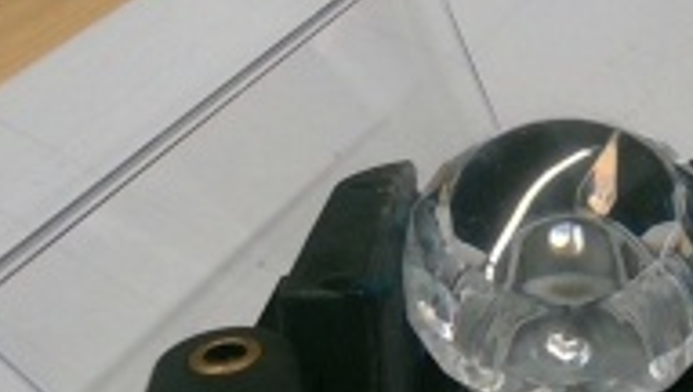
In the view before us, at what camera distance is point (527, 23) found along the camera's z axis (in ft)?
1.100

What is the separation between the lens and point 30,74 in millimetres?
357

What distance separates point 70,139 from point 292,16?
10.4cm

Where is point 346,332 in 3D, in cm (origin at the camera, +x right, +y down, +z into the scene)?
(0.0, 1.3, 7.6)

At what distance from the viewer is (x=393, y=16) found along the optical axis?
20.9cm

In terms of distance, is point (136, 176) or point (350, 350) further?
point (136, 176)

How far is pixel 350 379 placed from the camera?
0.078 metres

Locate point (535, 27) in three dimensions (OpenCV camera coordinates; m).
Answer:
(0.080, -0.071, 0.333)

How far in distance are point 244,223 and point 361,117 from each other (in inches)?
1.67

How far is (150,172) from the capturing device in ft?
0.562

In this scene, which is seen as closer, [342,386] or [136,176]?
[342,386]

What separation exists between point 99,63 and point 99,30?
2.3 cm

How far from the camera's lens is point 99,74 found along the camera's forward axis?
35.1 centimetres

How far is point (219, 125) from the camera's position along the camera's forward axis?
180 millimetres

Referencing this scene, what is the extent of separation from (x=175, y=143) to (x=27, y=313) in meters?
0.043

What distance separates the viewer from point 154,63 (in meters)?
0.352

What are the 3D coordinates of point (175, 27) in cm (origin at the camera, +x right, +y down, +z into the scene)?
(-6.9, -7.1, 36.7)

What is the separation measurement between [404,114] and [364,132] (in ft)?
0.050

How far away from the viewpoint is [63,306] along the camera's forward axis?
165mm

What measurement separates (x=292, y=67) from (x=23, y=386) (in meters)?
0.133
